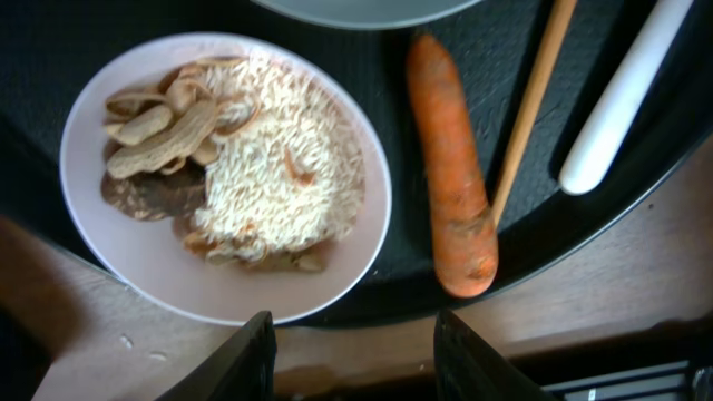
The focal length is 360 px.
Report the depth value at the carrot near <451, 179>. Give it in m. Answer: 0.159 metres
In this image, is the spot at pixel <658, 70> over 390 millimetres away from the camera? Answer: no
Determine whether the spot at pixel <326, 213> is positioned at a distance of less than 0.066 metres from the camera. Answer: no
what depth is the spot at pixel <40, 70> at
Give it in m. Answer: 0.156 metres
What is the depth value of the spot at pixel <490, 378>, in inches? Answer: 2.4 inches
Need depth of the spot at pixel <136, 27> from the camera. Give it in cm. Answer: 14.9 centimetres
